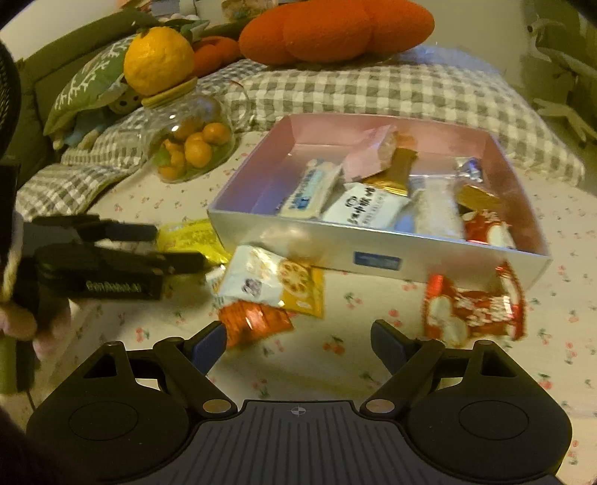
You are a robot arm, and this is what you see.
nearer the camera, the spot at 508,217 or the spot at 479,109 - the spot at 508,217
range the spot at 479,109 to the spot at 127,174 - 51.7 cm
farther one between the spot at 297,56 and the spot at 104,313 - the spot at 297,56
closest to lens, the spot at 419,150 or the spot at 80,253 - the spot at 80,253
